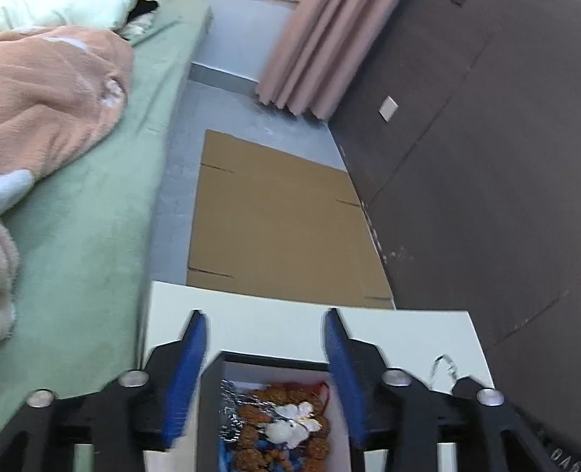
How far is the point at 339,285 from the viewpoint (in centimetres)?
102.2

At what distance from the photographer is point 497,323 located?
2.316 feet

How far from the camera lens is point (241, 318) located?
28.6cm

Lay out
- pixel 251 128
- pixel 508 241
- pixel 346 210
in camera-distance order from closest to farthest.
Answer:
1. pixel 508 241
2. pixel 346 210
3. pixel 251 128

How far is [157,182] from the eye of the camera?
0.38 m

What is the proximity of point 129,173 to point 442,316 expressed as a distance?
0.45m

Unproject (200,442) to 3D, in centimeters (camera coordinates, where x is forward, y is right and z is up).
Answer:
(18.7, -6.0, -14.4)

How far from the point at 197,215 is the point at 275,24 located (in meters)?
1.09

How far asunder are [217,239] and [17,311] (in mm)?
743

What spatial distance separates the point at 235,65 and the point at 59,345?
1637mm

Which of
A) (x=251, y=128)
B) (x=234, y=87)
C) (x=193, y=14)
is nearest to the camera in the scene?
(x=193, y=14)

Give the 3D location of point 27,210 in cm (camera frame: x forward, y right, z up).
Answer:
(24.1, -25.6, 2.5)

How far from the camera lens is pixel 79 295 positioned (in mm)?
226

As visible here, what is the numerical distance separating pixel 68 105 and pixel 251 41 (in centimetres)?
137.1

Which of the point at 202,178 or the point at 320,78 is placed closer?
the point at 202,178

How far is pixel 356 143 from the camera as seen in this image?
1.51 m

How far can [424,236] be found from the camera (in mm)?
1026

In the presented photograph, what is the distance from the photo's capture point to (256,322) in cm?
29.1

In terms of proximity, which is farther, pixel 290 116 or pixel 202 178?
pixel 290 116

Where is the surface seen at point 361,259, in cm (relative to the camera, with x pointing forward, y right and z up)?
(115.7, 25.9, -8.5)

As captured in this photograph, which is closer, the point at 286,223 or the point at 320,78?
the point at 286,223

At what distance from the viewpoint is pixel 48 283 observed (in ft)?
0.71

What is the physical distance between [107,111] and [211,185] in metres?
0.70
